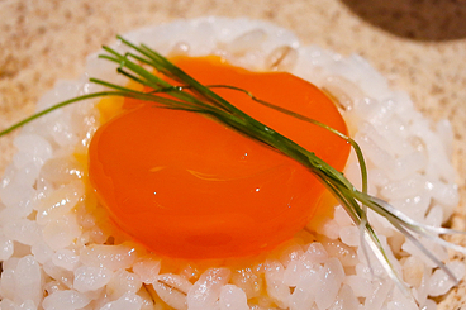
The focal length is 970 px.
Input: the orange egg yolk @ x=215, y=166 how wide
Report lengths in m. A rough figure will do.
Output: 0.04
Input: From the camera, how far is the orange egg yolk @ x=215, y=166, in m? A rough figure will do.
Output: 0.16
